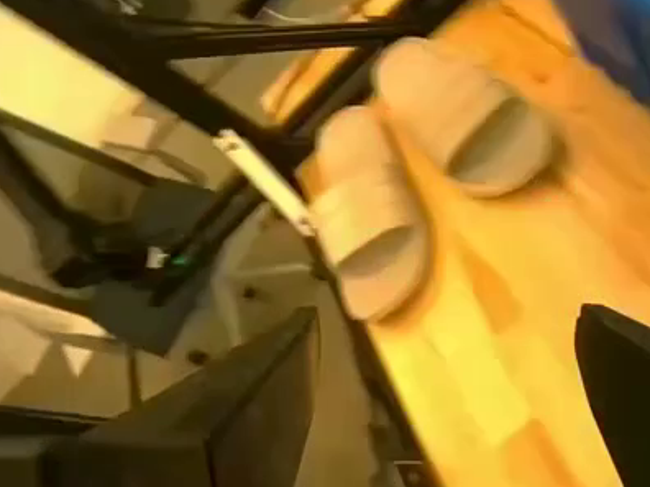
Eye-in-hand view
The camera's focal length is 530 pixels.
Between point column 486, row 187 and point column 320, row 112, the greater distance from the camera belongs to point column 320, row 112.
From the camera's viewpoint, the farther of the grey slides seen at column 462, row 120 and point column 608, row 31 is the grey slides seen at column 462, row 120.
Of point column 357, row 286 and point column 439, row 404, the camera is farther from point column 357, row 286.
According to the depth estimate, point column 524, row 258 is 43 cm from the camera.
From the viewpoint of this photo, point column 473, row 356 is 42 cm away.
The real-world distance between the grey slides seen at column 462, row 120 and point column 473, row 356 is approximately 20 cm.
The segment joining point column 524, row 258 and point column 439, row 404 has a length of 14 cm.
